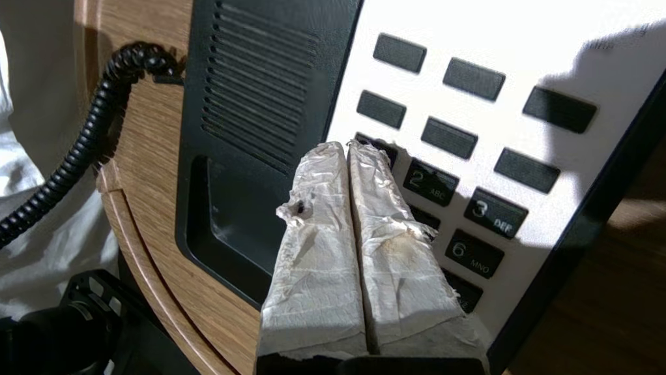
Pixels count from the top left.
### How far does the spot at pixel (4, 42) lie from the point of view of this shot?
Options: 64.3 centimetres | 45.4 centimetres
45.4 centimetres

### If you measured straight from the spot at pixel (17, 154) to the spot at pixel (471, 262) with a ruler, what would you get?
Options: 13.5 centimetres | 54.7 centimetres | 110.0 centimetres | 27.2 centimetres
54.7 centimetres

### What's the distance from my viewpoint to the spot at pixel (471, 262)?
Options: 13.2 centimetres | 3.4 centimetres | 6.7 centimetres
13.2 centimetres

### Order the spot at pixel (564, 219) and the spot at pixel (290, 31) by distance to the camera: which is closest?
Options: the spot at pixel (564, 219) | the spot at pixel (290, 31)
the spot at pixel (564, 219)

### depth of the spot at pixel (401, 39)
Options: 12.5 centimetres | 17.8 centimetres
12.5 centimetres

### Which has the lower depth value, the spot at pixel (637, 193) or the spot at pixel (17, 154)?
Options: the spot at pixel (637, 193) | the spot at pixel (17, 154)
the spot at pixel (637, 193)

